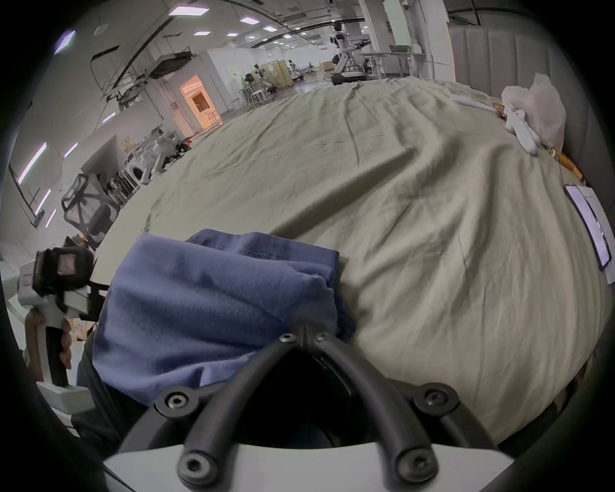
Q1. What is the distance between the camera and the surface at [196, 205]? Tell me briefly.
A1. Depth: 26.2 cm.

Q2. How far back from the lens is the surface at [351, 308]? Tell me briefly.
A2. It's 11.3 cm away.

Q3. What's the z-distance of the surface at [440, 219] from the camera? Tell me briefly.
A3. Somewhere near 12.6 cm.

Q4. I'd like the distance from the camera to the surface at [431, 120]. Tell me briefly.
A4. 22.4 cm from the camera.

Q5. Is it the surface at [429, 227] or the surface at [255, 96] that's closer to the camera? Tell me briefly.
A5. It looks like the surface at [429, 227] is nearer.

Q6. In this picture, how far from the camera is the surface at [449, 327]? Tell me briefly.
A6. Maybe 8.3 cm.

